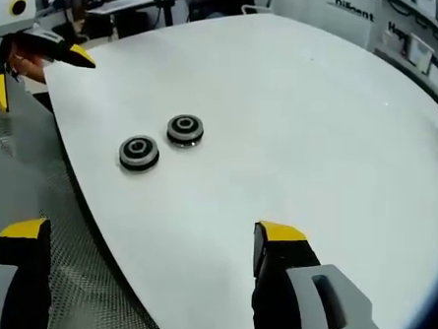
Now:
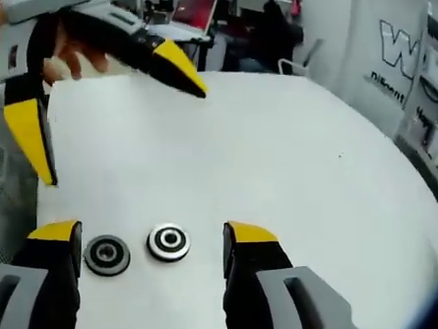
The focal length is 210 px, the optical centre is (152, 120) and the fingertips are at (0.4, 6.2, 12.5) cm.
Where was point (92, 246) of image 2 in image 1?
[123, 147]
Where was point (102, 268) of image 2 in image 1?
[136, 159]
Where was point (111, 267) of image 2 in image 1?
[145, 157]
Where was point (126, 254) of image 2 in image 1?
[154, 145]
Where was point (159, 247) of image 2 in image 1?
[178, 131]
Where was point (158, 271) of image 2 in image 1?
[184, 152]
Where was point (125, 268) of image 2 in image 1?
[156, 156]
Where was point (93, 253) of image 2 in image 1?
[127, 149]
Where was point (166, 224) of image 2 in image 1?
[177, 114]
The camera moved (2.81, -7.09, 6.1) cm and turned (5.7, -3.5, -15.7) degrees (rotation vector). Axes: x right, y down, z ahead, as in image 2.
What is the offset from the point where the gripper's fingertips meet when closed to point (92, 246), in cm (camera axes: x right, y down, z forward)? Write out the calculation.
In image 1: (123, 147)
Lens distortion: too large to triangulate
Depth ≈ 16.0 cm
Right of the camera ≈ -5.5 cm
Down from the camera ≈ 11.4 cm
From the fingertips = (right, down, depth) - fingertips = (-5.5, 11.4, 16.0) - (0.4, 6.2, 12.5) = (-5.9, 5.2, 3.5) cm
Would the fingertips close on that exact spot? no
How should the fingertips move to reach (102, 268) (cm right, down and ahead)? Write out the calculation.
In image 1: (136, 159)
Lens distortion: too large to triangulate
Depth ≈ 14.8 cm
Right of the camera ≈ -4.4 cm
Down from the camera ≈ 13.0 cm
From the fingertips = (right, down, depth) - fingertips = (-4.4, 13.0, 14.8) - (0.4, 6.2, 12.5) = (-4.8, 6.8, 2.3) cm
Would the fingertips close on that exact spot? no
